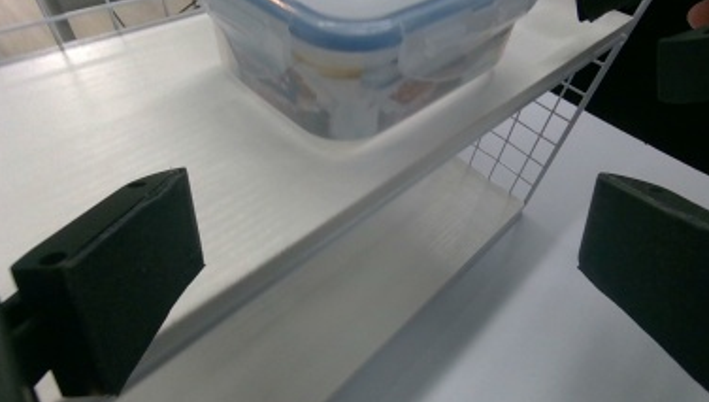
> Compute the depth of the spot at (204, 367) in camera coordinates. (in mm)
281 millimeters
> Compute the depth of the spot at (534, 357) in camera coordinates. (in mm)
314 millimeters
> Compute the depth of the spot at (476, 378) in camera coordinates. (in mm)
300 millimeters
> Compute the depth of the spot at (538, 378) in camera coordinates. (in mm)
304 millimeters
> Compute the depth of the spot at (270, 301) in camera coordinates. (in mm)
317 millimeters
